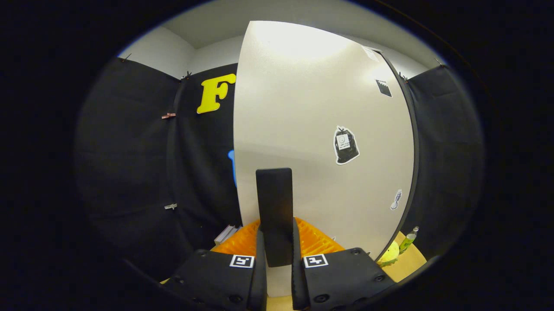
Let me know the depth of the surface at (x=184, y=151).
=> 707 mm
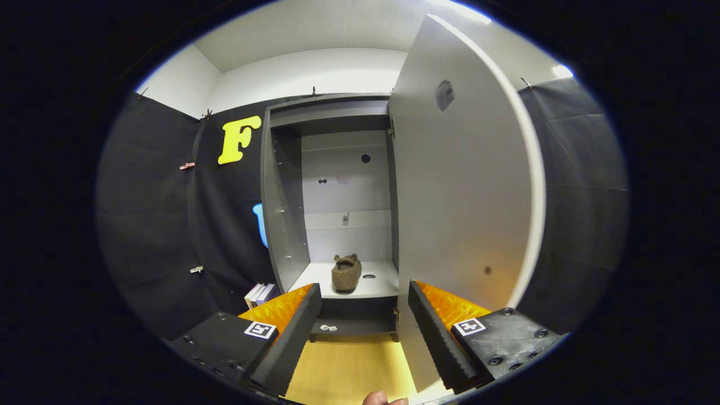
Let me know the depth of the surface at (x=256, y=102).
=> 789 mm
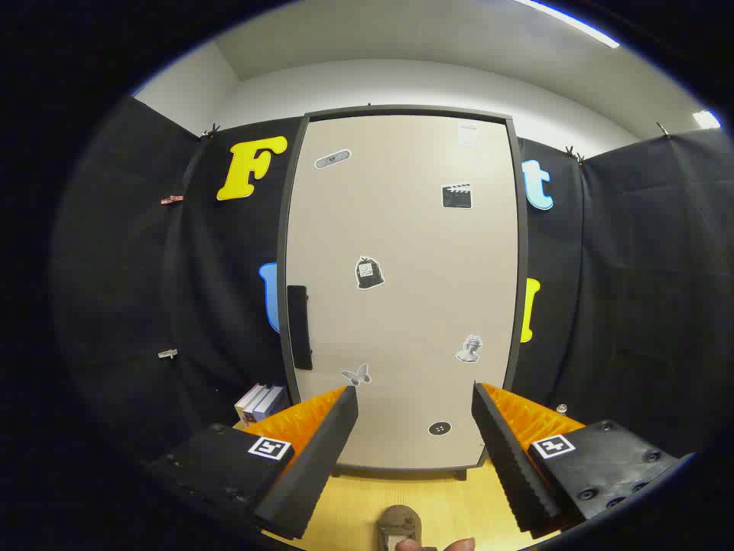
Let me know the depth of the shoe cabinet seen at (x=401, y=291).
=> 344 mm
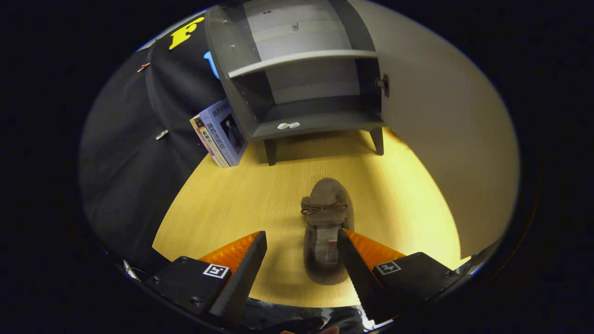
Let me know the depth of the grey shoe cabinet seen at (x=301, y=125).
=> 361 mm
